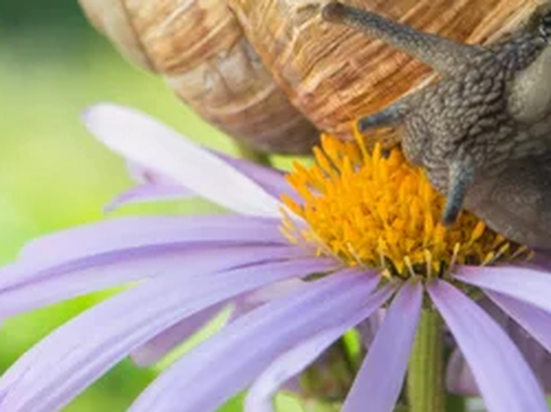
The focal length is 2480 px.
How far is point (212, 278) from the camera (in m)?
0.162
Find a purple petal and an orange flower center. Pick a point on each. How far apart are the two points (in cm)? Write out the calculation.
Purple petal: at (98, 276), depth ≈ 16.4 cm
Orange flower center: at (382, 214), depth ≈ 16.6 cm
Difference in the image plane ≈ 1.9 cm
Depth difference = 16.6 - 16.4 = 0.2 cm
Total distance = √(difference in the image plane² + depth difference²) = √(1.9² + 0.2²) = 1.9 cm
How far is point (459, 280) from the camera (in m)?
0.163
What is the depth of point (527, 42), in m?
0.157
